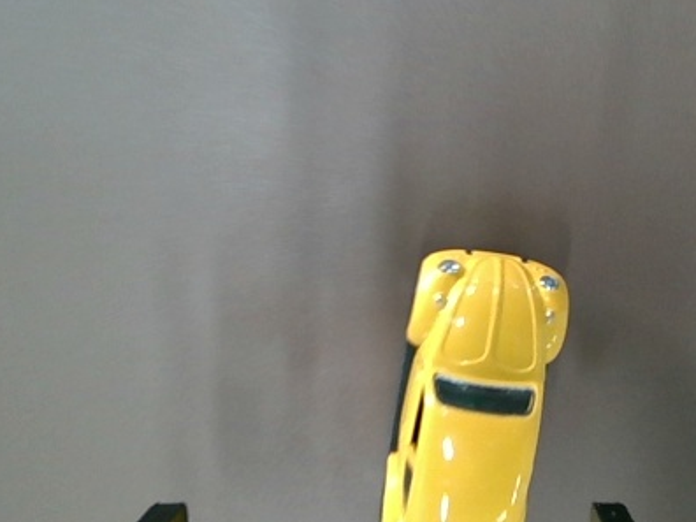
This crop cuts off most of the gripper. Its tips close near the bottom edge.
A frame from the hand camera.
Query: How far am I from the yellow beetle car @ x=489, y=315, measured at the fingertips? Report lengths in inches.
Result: roughly 2.4in
